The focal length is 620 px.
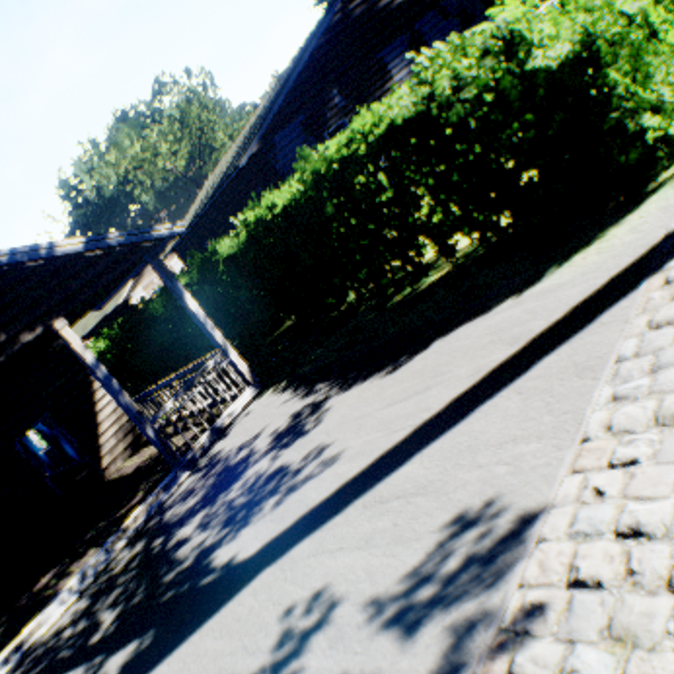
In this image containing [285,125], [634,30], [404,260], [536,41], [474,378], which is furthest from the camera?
[285,125]

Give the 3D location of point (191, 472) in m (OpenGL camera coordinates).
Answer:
(-2.65, -2.48, -10.89)

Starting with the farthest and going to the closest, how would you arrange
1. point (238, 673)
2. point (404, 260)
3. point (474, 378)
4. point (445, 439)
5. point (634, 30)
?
point (404, 260) > point (634, 30) > point (474, 378) > point (445, 439) > point (238, 673)

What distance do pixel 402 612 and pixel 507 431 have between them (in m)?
2.01

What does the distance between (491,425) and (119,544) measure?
6.57m

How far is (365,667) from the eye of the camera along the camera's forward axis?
4158 mm

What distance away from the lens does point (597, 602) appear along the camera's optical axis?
11.8ft

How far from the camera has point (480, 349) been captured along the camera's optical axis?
773 centimetres

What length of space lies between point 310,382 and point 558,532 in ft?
23.0

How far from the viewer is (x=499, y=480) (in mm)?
5199

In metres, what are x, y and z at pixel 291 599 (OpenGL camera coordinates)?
(-0.42, -2.36, -5.40)

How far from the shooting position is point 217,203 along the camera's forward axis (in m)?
28.3

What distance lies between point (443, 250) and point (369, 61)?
15440 mm

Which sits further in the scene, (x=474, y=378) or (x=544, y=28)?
(x=544, y=28)

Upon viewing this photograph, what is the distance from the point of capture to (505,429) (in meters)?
5.83

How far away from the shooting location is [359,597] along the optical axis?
16.0ft

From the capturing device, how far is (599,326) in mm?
6486

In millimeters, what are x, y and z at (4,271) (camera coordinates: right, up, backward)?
(-5630, 1122, -9899)

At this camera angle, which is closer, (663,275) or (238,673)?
(238,673)

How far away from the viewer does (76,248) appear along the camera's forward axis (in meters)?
10.4

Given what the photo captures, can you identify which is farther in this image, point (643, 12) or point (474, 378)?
point (643, 12)

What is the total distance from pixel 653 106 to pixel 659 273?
10.6 ft

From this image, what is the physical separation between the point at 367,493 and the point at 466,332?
303 cm
